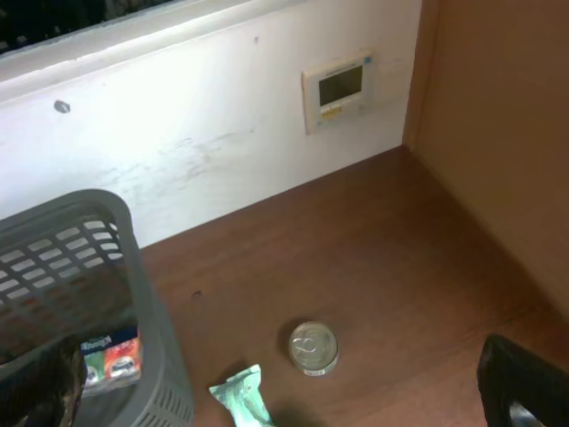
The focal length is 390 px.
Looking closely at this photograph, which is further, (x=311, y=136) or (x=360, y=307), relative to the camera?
(x=311, y=136)

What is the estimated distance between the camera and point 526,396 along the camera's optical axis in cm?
7.7

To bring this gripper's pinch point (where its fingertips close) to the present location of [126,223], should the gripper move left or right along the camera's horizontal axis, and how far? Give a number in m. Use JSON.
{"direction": "left", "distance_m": 0.185}

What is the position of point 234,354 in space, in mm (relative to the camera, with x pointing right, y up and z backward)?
(-81, -226, -617)

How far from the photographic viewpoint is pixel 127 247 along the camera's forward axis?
429 mm

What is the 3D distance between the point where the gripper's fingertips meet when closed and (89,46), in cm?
49.3

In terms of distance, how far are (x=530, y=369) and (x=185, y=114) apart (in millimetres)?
574

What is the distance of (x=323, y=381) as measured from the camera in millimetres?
580

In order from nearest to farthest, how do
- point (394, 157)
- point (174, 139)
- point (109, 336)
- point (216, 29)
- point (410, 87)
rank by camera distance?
point (216, 29), point (109, 336), point (174, 139), point (410, 87), point (394, 157)

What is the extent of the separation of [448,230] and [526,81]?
290mm

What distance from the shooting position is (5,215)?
0.58 m

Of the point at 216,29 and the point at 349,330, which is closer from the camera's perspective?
the point at 216,29

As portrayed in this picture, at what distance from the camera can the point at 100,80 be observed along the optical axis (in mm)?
496

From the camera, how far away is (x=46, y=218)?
0.47 metres

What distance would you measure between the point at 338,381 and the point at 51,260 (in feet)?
1.45

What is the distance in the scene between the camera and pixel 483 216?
0.71 meters

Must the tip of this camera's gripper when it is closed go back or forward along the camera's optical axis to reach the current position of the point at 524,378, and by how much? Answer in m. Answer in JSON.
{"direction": "back", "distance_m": 0.018}

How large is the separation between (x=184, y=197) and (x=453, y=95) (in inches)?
20.11

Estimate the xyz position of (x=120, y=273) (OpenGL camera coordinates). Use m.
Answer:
(-0.249, -0.091, -0.582)

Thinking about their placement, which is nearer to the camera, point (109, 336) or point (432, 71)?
point (109, 336)

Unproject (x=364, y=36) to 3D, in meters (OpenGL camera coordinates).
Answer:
(0.128, 0.284, -0.612)

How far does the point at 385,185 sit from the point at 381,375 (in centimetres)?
37.8

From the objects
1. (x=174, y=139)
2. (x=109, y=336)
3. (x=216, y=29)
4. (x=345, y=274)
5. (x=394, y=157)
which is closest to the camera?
(x=216, y=29)

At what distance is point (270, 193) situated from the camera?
0.80 m

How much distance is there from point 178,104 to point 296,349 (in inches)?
16.01

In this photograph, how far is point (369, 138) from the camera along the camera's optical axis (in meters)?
0.80

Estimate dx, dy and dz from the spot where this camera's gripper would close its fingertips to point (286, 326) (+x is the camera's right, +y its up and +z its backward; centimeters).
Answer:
(0.3, -15.2, -54.1)
